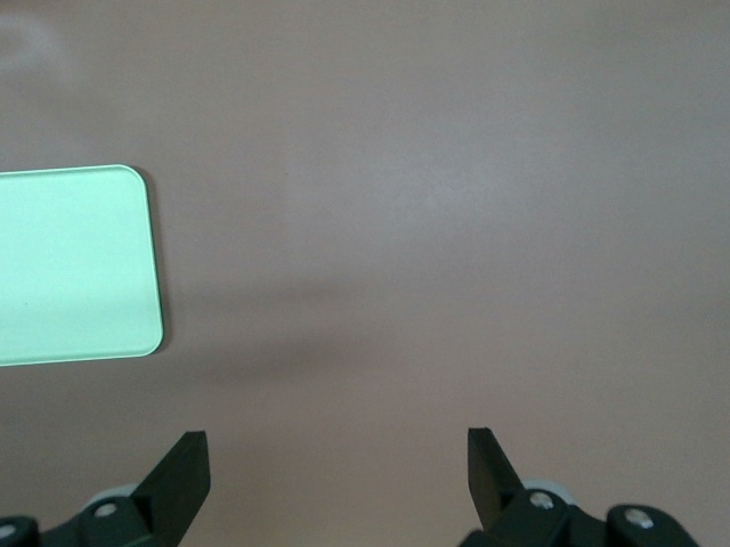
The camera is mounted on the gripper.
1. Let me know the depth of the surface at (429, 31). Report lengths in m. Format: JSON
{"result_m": 0.580}
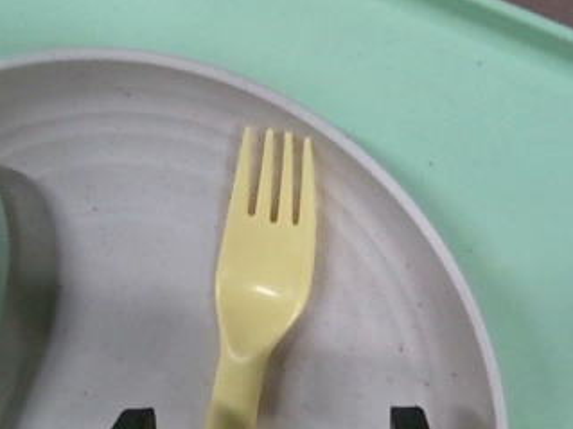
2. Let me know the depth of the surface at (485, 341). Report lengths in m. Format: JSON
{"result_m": 0.169}
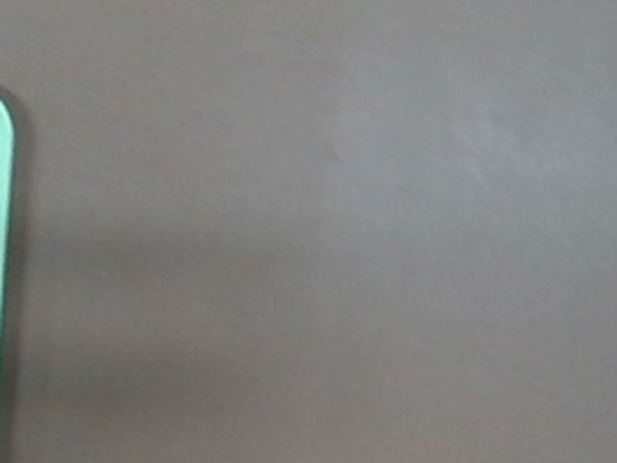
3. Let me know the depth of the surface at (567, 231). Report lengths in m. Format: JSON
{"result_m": 0.532}
